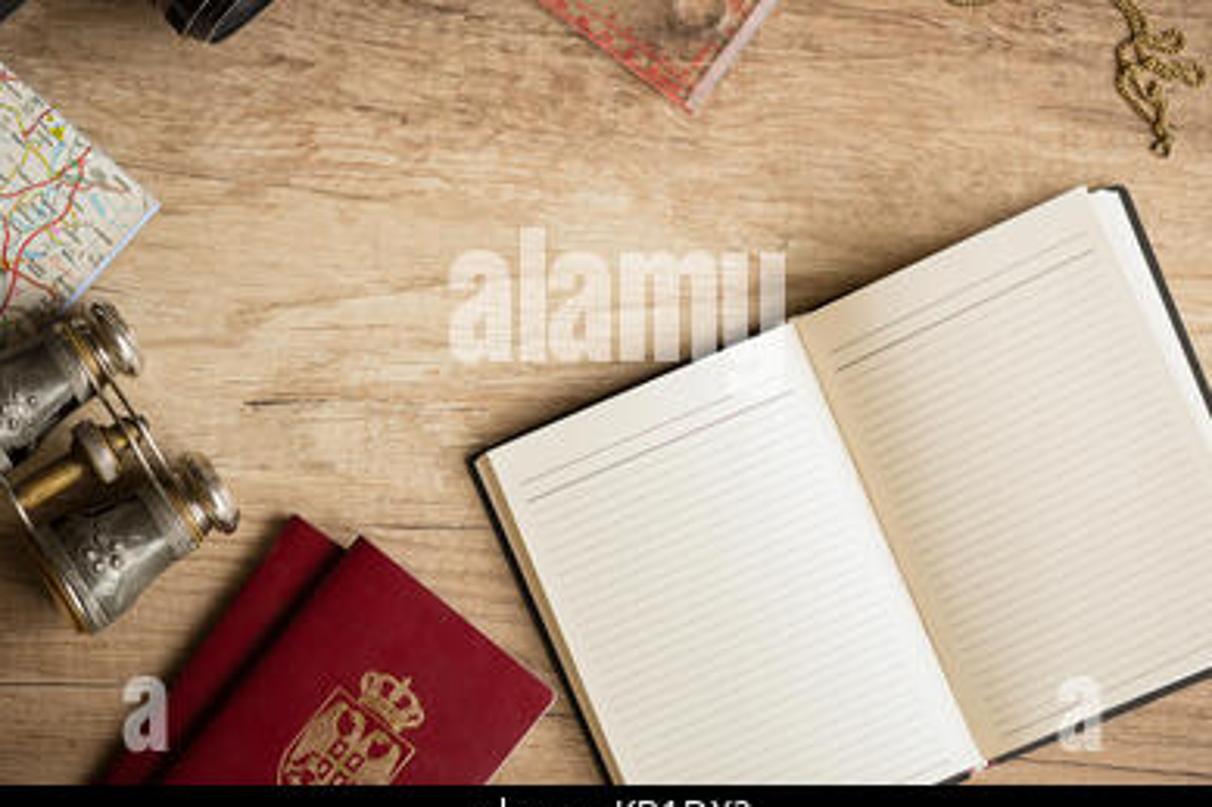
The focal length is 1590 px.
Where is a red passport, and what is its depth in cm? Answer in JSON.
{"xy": [369, 693], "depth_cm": 57.0}
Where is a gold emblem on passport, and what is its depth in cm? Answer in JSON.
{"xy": [356, 736], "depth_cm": 56.9}
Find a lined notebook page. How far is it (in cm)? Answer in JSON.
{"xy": [1048, 472], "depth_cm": 57.4}
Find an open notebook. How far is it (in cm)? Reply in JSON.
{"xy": [898, 521], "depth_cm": 57.8}
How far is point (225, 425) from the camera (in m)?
0.579
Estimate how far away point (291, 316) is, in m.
0.580
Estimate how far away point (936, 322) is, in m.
0.570
